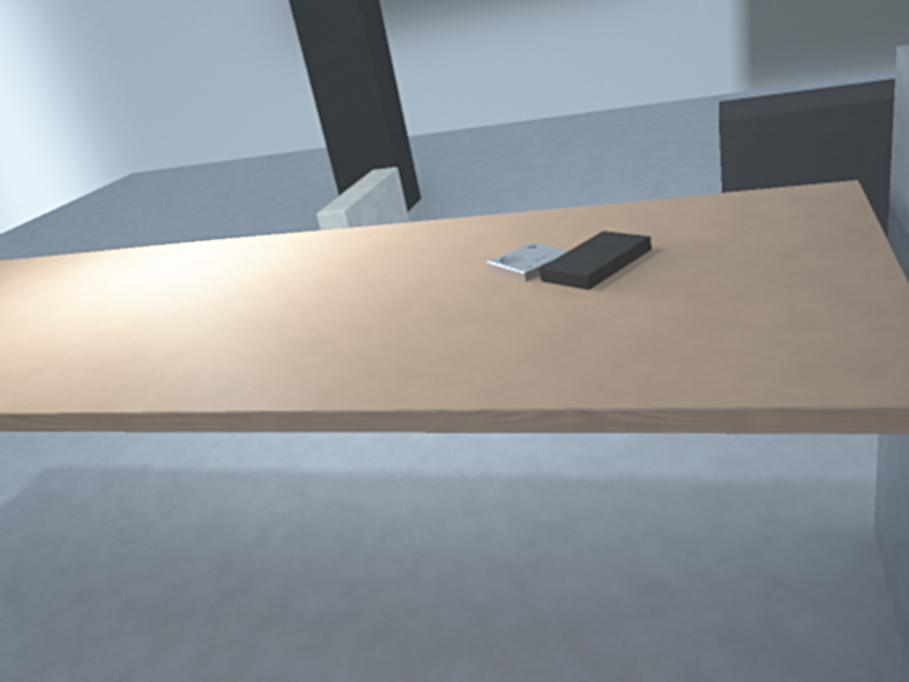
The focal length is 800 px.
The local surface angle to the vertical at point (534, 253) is 89 deg.
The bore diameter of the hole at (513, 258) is 4.2 centimetres.
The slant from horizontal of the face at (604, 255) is 1 deg.
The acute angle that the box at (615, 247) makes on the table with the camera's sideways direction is 45 deg.
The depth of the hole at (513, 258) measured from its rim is 0.6 centimetres.
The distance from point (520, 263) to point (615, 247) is 13.4 centimetres.
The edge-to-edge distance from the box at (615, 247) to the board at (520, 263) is 0.7 centimetres.
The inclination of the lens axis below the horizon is 25 deg.
